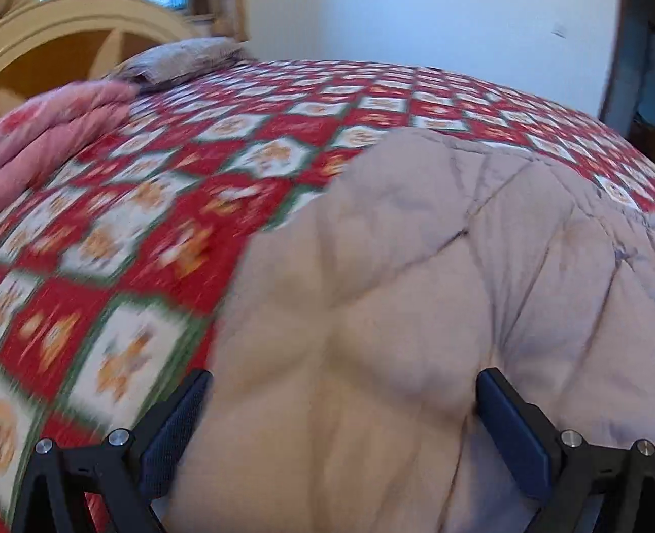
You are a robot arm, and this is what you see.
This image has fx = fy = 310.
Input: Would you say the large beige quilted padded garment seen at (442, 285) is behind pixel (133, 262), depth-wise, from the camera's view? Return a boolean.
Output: false
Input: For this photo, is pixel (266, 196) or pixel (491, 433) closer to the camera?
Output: pixel (491, 433)
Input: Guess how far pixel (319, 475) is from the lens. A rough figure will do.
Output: 73 mm
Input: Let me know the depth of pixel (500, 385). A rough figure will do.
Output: 84 mm
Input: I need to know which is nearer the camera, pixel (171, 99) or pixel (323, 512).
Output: pixel (323, 512)
